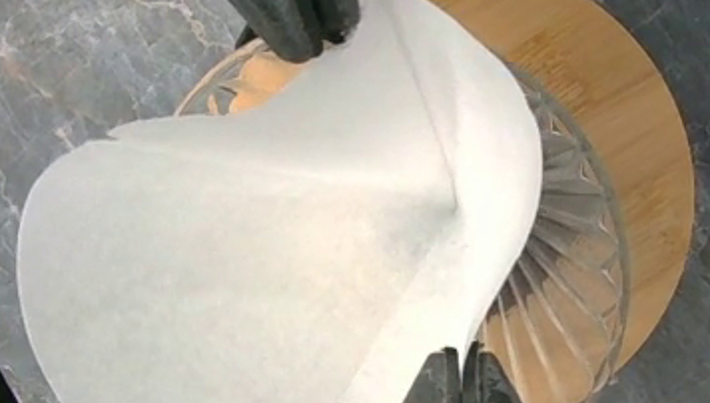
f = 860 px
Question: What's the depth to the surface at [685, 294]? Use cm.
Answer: I'd estimate 30.0 cm.

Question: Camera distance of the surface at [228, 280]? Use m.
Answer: The camera is 0.159 m from the surface at [228, 280].

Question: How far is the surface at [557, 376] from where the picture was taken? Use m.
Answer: Estimated at 0.216 m.

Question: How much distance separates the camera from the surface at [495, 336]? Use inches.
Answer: Depth: 8.6 in.

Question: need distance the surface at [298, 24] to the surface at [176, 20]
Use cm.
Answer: ~22.3 cm

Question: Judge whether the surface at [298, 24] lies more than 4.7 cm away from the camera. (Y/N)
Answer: Y

